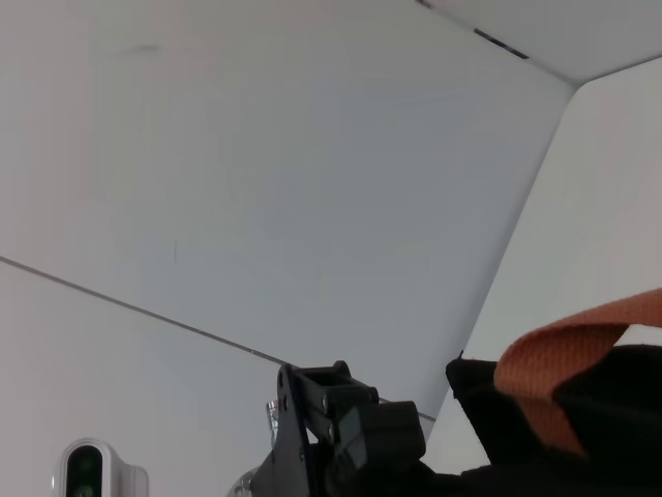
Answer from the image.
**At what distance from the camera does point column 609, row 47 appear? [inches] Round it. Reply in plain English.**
From the lens, point column 609, row 47 is about 23 inches away.

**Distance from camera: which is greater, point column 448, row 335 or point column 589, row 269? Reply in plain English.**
Between point column 448, row 335 and point column 589, row 269, the greater distance from the camera belongs to point column 448, row 335.

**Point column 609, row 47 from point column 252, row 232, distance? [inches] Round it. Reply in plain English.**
The actual distance between point column 609, row 47 and point column 252, row 232 is close to 15 inches.

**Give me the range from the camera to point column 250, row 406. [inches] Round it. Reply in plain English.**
The range from the camera to point column 250, row 406 is 26 inches.

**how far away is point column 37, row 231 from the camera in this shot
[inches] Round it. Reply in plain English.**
Measured from the camera, point column 37, row 231 is 24 inches away.

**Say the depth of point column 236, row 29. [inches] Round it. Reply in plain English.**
In this image, the depth of point column 236, row 29 is roughly 25 inches.

